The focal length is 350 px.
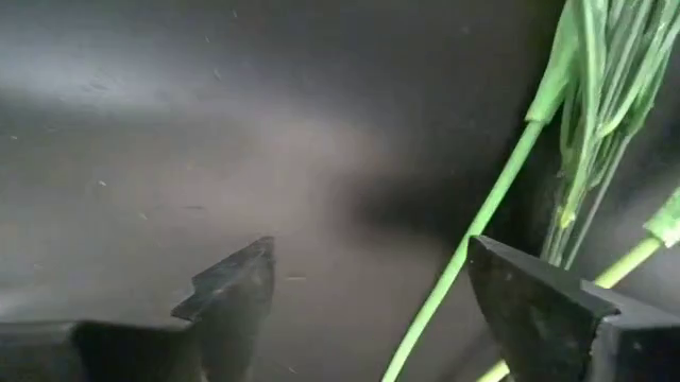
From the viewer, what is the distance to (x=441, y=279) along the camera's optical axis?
0.443ft

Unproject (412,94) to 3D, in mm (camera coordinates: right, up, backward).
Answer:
(25, 37, -131)

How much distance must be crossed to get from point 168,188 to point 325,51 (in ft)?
0.332

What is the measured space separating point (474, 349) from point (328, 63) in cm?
12.9

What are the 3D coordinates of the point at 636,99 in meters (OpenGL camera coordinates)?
(0.086, 0.028, -0.102)

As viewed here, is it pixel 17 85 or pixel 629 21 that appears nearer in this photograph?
pixel 629 21

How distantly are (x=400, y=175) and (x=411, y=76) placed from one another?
0.038 m

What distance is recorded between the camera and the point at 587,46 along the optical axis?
97 millimetres

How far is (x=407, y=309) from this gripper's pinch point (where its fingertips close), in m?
0.047

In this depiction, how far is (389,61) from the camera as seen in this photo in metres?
0.132

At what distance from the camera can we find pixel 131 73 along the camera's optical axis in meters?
0.167

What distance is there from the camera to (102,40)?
16.9 cm

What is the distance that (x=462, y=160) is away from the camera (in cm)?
12.9

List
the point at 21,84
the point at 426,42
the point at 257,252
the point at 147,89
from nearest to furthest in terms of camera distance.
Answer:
the point at 257,252
the point at 426,42
the point at 147,89
the point at 21,84

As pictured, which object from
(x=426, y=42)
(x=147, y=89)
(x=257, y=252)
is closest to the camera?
(x=257, y=252)

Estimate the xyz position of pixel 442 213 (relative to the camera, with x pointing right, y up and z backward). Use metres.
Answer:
(0.037, -0.009, -0.134)

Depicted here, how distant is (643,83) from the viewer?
0.099 m

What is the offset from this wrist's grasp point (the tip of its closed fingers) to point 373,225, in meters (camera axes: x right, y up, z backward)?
(0.000, 0.005, -0.033)

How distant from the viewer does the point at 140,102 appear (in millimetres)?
167

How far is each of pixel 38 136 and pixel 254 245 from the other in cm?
18.2

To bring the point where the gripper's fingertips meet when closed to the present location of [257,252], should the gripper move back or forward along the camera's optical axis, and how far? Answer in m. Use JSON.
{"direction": "back", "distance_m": 0.021}

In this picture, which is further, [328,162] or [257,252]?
[328,162]

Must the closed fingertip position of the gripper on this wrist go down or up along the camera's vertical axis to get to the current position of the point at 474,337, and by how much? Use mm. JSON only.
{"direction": "down", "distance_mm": 40}

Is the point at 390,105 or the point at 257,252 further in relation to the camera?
the point at 390,105

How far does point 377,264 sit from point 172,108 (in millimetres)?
119

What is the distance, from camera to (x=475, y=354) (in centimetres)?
13.7

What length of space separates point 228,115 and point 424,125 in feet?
0.282
